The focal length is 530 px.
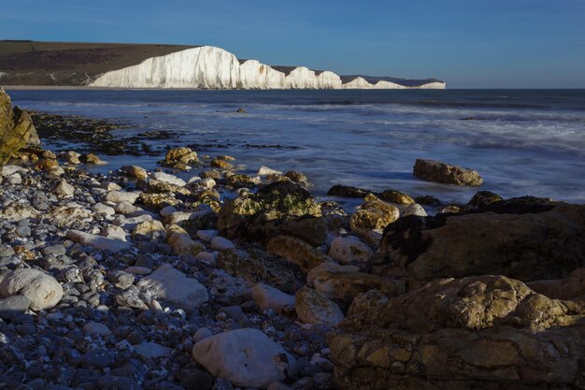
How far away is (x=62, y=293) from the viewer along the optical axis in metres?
3.51

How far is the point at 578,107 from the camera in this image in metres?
42.1

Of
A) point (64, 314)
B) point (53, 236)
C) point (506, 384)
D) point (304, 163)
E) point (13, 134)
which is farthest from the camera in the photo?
point (304, 163)

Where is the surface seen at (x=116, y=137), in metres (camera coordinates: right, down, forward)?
(-6.17, -2.03, 18.69)

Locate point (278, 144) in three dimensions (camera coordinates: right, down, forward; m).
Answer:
(-0.47, -1.65, 17.41)

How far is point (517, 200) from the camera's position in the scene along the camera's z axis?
19.0ft

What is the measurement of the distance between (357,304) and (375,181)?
7483 millimetres

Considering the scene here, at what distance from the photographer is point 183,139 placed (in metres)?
18.6

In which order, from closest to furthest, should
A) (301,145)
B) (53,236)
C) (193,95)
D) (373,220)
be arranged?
(53,236)
(373,220)
(301,145)
(193,95)

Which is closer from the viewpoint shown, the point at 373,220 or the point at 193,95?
the point at 373,220

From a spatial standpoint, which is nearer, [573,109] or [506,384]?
[506,384]

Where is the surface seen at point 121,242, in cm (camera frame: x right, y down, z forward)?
(-158, 44, 494)

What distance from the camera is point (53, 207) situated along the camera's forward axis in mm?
6305

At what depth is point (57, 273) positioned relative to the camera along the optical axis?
4016mm

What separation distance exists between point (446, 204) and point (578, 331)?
22.4ft

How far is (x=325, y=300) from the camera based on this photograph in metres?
3.78

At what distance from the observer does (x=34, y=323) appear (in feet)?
10.4

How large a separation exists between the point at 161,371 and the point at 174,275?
4.23ft

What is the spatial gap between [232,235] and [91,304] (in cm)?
249

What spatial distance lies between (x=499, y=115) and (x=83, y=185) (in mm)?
29876

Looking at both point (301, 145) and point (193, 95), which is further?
point (193, 95)

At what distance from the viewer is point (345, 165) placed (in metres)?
13.0

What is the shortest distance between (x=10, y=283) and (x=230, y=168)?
8749 millimetres
